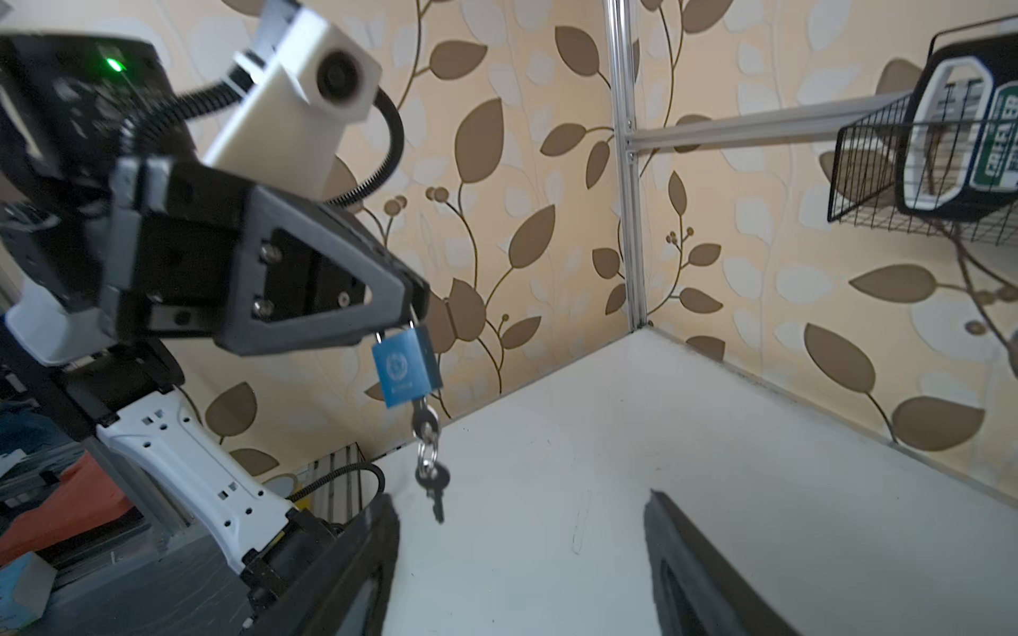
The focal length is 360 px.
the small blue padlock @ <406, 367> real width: 24 millimeters
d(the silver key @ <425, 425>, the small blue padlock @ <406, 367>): 22 millimeters
